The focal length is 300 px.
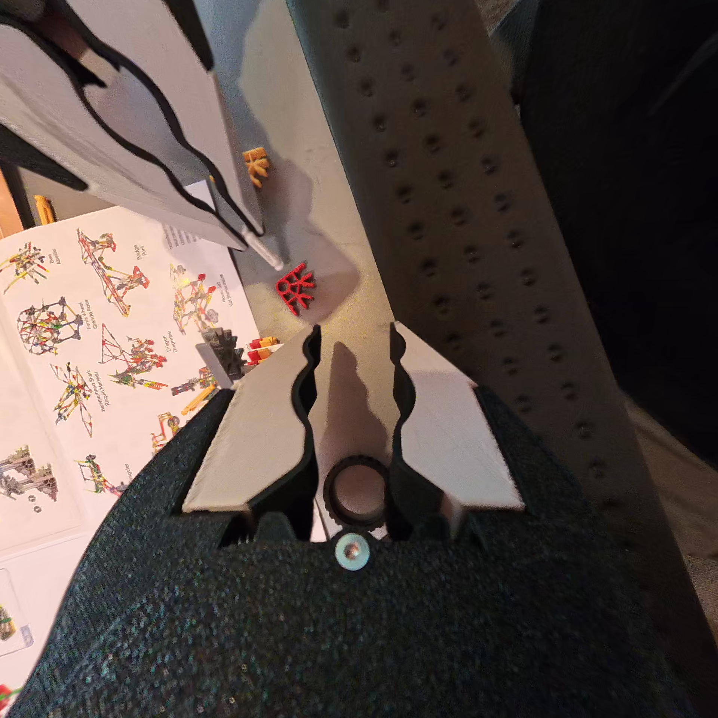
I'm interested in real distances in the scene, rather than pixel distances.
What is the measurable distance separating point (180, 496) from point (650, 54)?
23.3cm

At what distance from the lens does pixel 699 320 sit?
6.17 inches

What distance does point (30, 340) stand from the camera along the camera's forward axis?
18.8cm

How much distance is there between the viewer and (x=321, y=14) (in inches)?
6.81

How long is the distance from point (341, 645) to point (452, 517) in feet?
0.103

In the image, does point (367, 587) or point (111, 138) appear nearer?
point (367, 587)

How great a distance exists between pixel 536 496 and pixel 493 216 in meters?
0.151

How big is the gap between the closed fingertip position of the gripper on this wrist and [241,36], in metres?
0.213

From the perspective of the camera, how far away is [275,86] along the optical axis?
19.4 cm

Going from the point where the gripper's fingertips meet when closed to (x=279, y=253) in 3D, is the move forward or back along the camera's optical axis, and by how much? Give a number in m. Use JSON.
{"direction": "forward", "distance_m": 0.041}

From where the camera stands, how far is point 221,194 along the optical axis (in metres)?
0.141

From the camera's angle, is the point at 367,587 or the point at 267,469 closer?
the point at 367,587

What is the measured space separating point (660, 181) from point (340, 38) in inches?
7.23

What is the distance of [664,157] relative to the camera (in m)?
0.135

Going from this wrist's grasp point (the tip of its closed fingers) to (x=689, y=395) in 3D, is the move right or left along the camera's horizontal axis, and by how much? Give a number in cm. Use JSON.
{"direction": "right", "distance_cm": 21.3}

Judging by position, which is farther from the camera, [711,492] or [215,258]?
[711,492]

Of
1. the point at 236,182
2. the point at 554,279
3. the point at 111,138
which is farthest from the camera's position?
the point at 554,279

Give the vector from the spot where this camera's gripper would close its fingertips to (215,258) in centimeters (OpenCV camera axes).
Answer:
(-9.2, -4.9, 4.2)

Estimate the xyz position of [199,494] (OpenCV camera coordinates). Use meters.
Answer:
(-0.034, 0.029, 0.064)

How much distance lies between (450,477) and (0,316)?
27.6cm

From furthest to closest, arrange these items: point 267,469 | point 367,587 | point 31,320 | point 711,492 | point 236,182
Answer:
point 711,492, point 31,320, point 236,182, point 267,469, point 367,587

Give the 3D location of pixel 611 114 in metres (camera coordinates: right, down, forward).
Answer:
(0.122, -0.118, 0.146)

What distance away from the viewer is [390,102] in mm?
169

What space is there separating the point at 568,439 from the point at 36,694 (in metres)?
0.195

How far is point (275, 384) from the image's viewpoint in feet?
0.314

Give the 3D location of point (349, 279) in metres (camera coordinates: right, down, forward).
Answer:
(-0.006, -0.050, 0.190)

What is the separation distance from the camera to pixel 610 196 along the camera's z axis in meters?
0.160
